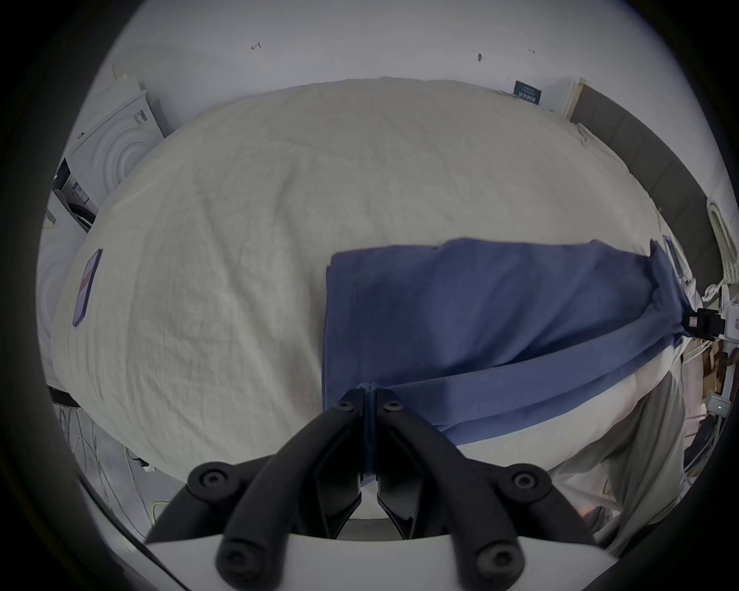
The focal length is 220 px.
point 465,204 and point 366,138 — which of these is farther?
point 366,138

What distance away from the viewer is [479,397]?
10.8 cm

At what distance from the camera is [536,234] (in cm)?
19.1

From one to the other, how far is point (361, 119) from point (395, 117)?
6.3cm

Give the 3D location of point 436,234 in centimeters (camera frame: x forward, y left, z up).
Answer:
(18.4, -5.9, 5.6)

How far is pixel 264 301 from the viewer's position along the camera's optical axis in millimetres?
156

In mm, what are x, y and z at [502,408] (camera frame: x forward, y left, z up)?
(105, -80, -68)

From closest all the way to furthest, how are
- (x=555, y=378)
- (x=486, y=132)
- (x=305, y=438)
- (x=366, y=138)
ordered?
(x=305, y=438), (x=555, y=378), (x=366, y=138), (x=486, y=132)

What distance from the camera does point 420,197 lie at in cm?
20.5

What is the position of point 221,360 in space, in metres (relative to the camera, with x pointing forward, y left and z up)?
(0.137, 0.114, -0.049)

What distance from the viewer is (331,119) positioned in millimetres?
305

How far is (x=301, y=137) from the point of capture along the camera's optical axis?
0.899ft

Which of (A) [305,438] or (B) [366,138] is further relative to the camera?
(B) [366,138]

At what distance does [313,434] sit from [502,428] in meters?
0.134

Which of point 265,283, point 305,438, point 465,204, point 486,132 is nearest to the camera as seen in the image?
point 305,438

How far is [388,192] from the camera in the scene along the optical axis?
20.7cm

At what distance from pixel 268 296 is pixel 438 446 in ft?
0.497

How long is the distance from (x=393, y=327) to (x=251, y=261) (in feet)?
0.437

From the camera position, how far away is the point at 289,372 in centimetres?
13.5

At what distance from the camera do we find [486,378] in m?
0.114

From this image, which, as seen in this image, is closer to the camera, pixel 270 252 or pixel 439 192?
pixel 270 252

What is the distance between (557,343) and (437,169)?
0.751ft

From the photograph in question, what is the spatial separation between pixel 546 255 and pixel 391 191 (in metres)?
0.177
